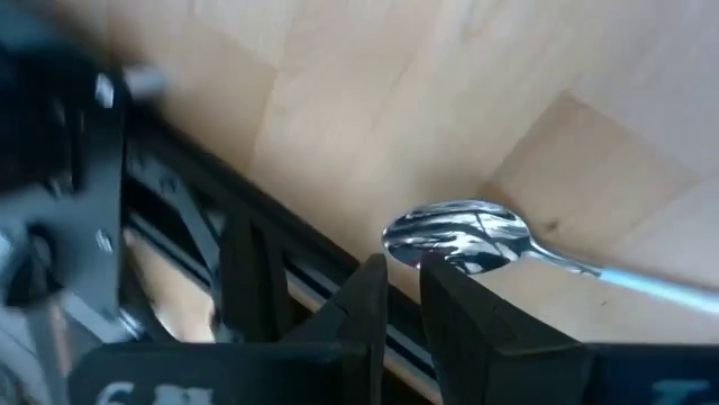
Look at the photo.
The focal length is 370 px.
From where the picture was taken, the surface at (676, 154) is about 11 centimetres away.
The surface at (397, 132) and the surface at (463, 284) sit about 8 centimetres from each other.
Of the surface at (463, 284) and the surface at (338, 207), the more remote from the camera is the surface at (338, 207).
